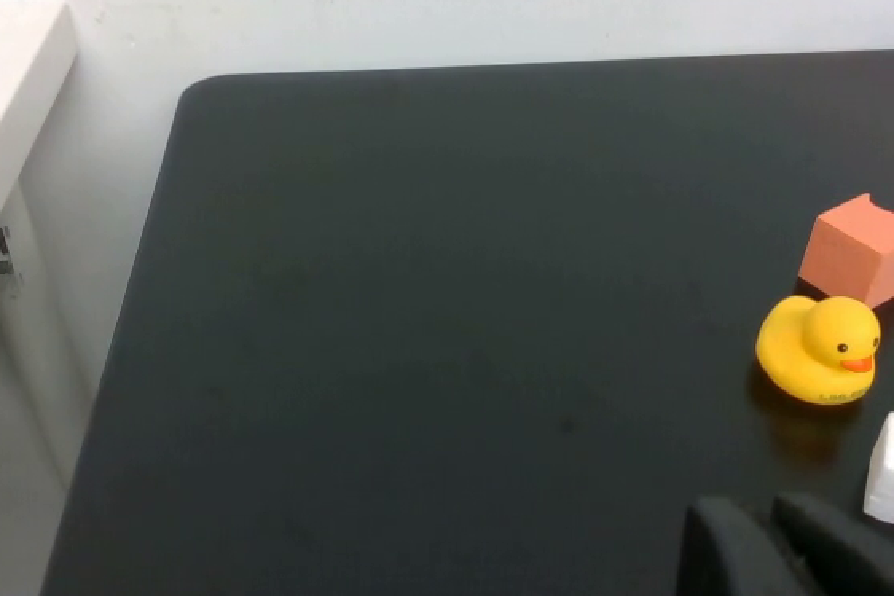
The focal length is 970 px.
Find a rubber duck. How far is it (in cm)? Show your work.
Position in the image: (823, 349)
Endpoints: (817, 301), (817, 403)
Span in the image = 403 - 301 = 102 px
Real span ≈ 4.3 cm
Depth = focal length · real span / span in the image = 970 · 4.3 / 102 = 40.9 cm
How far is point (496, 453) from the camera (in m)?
0.402
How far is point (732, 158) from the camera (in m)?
0.576
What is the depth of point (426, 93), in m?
0.645
